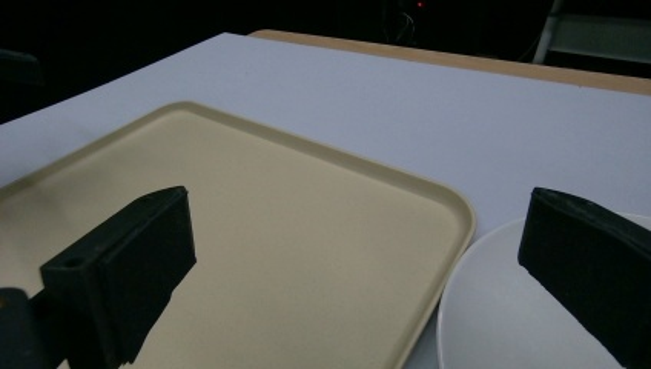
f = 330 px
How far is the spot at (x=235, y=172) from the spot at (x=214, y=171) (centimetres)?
2.2
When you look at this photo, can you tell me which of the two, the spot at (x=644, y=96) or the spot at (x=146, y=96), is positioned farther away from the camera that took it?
spot at (x=146, y=96)
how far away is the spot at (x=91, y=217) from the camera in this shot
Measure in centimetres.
28.6
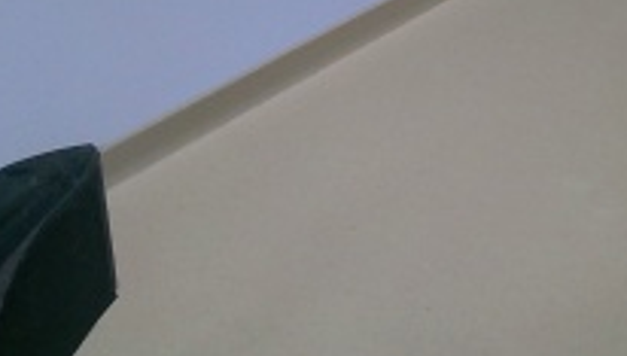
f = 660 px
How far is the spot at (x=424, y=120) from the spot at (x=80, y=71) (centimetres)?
15.8
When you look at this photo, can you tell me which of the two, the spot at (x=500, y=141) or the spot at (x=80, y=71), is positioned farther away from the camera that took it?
spot at (x=80, y=71)
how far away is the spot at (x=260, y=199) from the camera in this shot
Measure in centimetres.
23.9
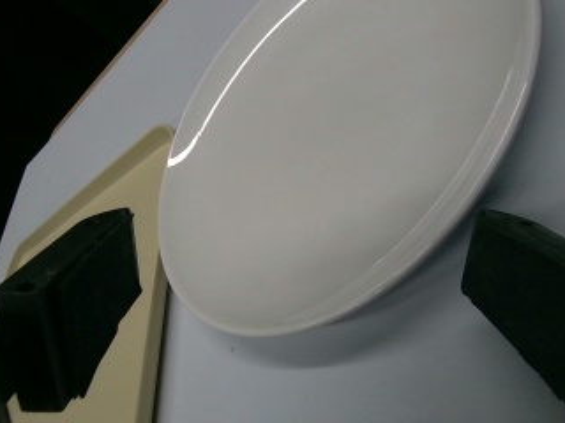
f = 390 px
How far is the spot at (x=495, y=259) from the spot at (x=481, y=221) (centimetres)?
0.8
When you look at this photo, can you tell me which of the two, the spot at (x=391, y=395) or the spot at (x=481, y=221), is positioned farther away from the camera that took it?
spot at (x=391, y=395)
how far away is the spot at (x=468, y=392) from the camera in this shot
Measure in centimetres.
10.5
